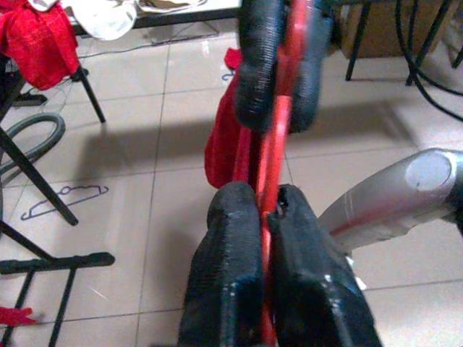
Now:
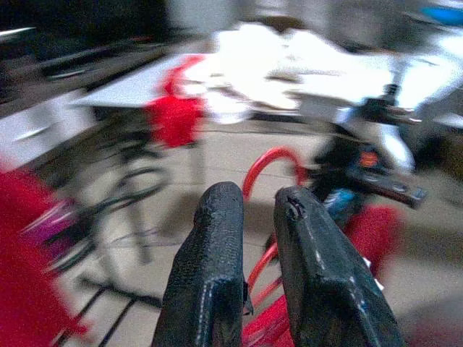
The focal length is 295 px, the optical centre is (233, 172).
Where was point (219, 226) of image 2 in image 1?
on the gripper
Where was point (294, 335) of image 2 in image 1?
on the gripper
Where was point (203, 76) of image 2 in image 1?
out of view
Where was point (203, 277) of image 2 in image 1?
on the gripper
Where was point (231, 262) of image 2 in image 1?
on the gripper
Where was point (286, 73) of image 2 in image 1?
out of view
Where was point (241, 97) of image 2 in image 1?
out of view
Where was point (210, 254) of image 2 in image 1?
on the gripper
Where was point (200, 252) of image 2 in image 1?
on the gripper
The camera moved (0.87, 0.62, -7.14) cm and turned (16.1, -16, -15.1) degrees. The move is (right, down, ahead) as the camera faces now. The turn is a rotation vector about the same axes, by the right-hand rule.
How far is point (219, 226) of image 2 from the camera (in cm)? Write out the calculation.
Same point in image 1: it moves with the camera, so can't triangulate
Estimated depth ≈ 7.0 cm
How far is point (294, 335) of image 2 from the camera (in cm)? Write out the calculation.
Same point in image 1: it moves with the camera, so can't triangulate
Estimated depth ≈ 6.8 cm
